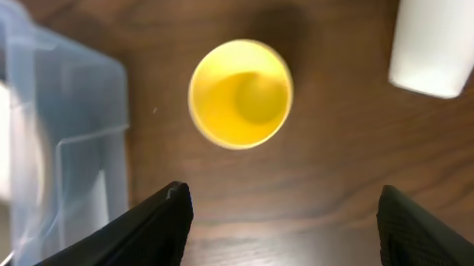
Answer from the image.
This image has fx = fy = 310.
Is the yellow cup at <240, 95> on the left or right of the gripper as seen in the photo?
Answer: left
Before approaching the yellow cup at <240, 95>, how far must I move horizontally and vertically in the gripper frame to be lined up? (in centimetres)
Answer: left by 4.1 cm; down by 5.3 cm
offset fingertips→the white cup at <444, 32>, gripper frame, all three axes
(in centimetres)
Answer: right by 12.4 cm; up by 2.0 cm; forward by 16.0 cm
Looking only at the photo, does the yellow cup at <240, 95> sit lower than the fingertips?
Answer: no
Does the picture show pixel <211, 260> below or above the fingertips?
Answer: below
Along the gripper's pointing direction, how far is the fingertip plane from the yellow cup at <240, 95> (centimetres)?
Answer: 20.5 cm
